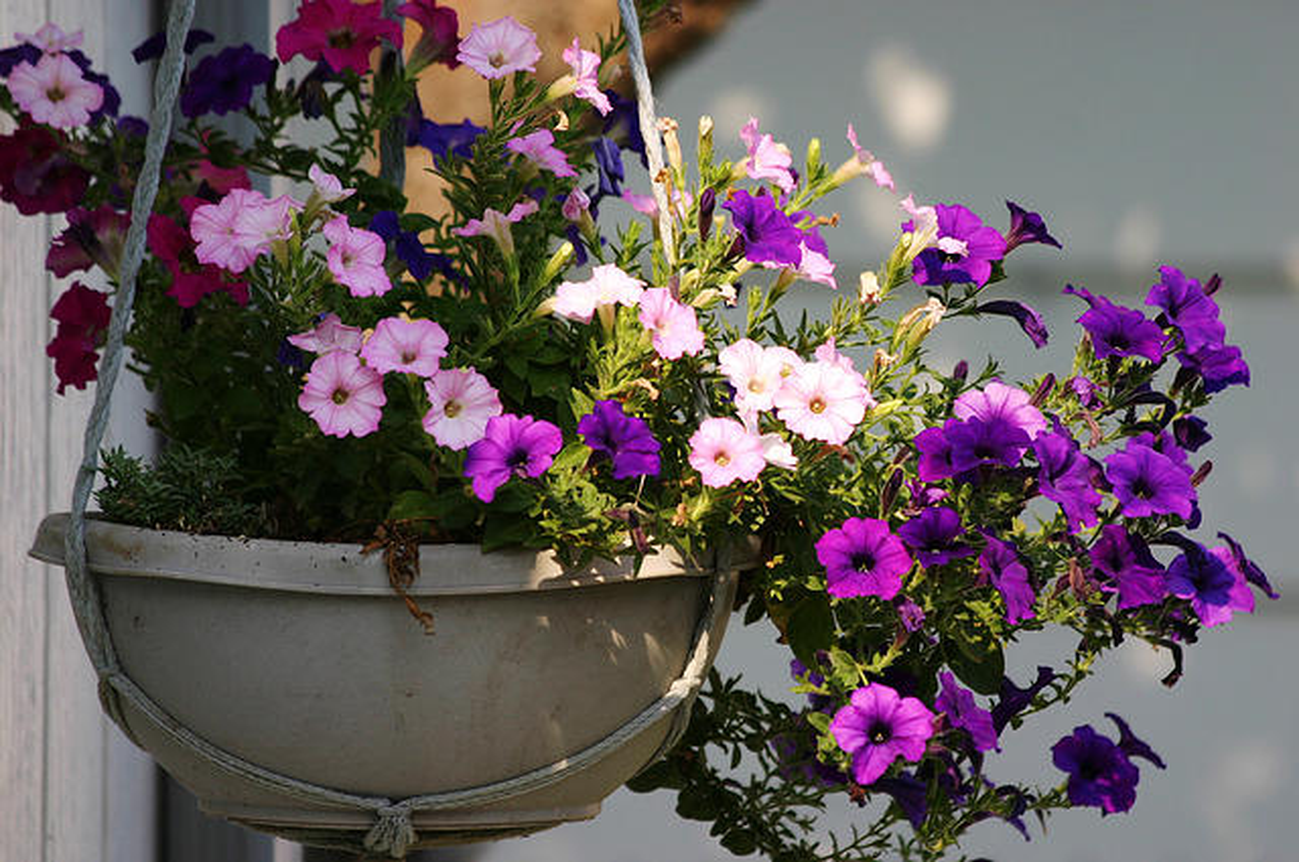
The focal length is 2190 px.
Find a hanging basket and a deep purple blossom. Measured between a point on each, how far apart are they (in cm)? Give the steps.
Hanging basket: pixel (390, 680), depth ≈ 104.5 cm
Deep purple blossom: pixel (1119, 329), depth ≈ 114.0 cm
Gap across the image ≈ 40.6 cm
Depth gap = 114.0 − 104.5 = 9.5 cm
Straight-line distance = √(gap across the image² + depth gap²) = √(40.6² + 9.5²) = 41.7 cm
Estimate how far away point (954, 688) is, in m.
1.16
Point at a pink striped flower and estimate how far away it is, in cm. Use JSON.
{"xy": [406, 347], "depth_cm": 105.2}
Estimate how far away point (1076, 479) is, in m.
1.09
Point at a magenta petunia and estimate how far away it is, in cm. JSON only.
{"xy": [881, 731], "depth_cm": 111.3}
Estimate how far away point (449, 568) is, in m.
1.04
